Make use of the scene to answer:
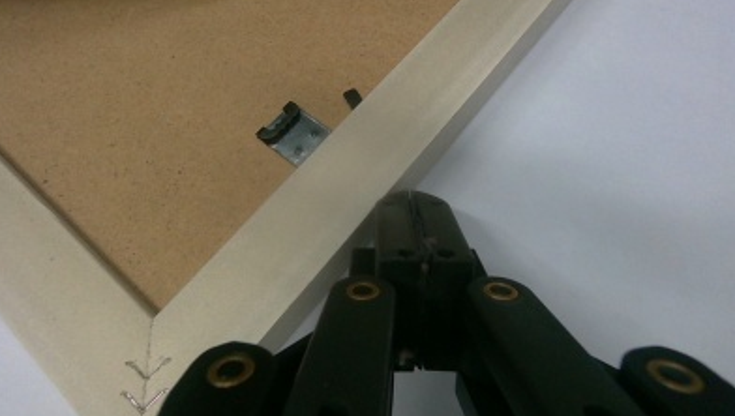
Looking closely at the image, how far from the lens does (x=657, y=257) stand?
0.11 meters

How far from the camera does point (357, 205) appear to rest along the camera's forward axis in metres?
0.10

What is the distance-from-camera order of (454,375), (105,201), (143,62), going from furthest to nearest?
(143,62)
(105,201)
(454,375)

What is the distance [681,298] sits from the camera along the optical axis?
0.10 m

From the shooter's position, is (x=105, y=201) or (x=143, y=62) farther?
(x=143, y=62)

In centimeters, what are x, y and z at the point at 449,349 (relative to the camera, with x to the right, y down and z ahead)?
(1.5, 2.6, 7.6)

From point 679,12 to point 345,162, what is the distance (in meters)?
0.13

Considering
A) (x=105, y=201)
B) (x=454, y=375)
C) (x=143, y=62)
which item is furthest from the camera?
(x=143, y=62)

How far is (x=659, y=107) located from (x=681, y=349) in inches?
2.90

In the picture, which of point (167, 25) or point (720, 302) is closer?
point (720, 302)

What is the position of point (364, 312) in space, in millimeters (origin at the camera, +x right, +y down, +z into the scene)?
(0, 16, 64)

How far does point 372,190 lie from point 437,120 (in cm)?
2.8

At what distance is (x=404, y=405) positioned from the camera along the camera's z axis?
3.90 inches

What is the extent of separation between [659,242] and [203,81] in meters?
0.16

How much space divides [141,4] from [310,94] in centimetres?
9.8

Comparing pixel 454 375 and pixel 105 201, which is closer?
pixel 454 375

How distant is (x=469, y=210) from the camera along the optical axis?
120mm

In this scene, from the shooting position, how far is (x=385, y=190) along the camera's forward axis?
0.341 feet

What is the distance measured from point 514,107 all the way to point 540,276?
55 millimetres

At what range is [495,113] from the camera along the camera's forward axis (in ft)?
0.41

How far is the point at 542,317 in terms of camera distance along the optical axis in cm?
6.3

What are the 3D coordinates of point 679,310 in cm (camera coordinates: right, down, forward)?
(8.0, 2.6, 10.4)

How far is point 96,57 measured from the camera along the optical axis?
0.545ft
